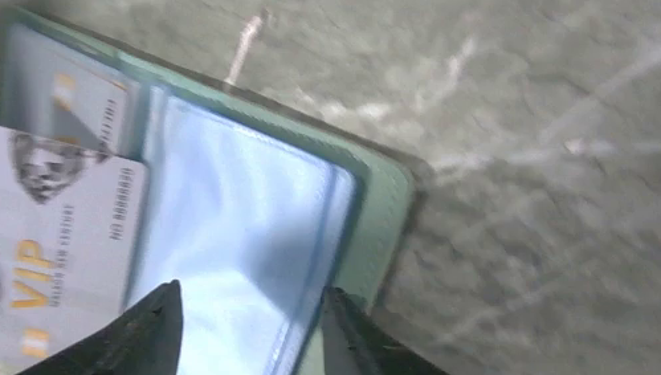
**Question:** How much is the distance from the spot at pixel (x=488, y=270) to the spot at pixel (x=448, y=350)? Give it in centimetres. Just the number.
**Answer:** 2.4

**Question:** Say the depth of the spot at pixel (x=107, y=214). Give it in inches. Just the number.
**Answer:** 7.0

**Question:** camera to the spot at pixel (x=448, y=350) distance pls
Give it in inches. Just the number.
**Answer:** 5.8

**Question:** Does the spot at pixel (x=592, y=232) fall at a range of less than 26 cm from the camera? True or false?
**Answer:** True.

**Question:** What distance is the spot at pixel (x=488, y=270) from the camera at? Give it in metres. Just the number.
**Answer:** 0.139

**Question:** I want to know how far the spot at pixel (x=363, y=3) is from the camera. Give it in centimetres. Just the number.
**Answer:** 14.2

